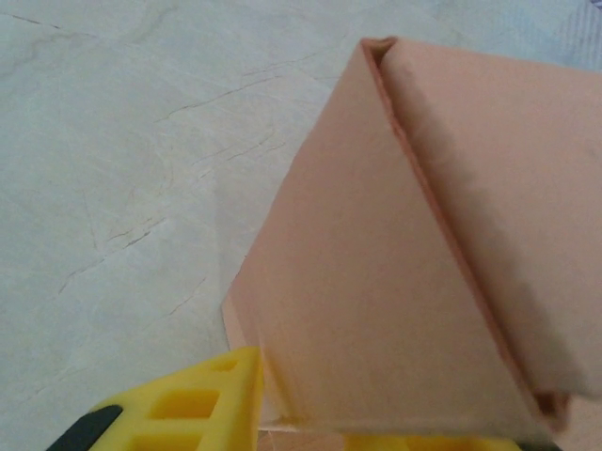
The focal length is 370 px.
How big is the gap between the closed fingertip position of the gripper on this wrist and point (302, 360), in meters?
0.023

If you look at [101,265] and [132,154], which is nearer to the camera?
[101,265]

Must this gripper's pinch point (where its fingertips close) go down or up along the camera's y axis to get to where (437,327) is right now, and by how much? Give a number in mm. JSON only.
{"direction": "up", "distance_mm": 24}

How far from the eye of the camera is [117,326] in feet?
0.359

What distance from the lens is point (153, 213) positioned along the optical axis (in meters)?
0.131

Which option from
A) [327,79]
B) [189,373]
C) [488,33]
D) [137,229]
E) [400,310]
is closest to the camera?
[400,310]

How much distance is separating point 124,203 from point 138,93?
2.19 inches

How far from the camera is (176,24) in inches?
7.30

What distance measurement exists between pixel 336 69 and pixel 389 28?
7.8 cm

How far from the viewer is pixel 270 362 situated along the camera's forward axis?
0.087 m

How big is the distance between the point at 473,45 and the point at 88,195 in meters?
0.293

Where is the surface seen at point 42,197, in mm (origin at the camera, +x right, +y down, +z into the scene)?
(-84, -10, 121)

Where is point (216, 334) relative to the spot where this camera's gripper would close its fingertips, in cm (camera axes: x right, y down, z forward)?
(-2.6, -0.1, 2.5)

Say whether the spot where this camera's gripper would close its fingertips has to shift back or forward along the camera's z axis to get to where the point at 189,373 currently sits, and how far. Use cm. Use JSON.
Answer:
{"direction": "back", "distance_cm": 1.7}

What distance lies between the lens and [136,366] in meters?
0.106

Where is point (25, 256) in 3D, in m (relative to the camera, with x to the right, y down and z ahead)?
(-0.082, 0.009, 0.111)

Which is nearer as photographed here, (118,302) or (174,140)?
(118,302)

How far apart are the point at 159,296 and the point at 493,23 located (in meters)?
0.358

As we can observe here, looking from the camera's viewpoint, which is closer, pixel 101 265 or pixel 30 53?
pixel 101 265

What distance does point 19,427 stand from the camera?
91 millimetres

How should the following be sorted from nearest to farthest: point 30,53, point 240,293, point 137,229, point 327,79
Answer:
point 240,293, point 137,229, point 30,53, point 327,79

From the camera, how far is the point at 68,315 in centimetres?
10.7

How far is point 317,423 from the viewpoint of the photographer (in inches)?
2.75

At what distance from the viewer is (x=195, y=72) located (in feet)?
0.566

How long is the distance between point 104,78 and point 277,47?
93 millimetres

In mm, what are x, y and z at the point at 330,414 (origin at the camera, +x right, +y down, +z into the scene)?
(6, 33, 65)
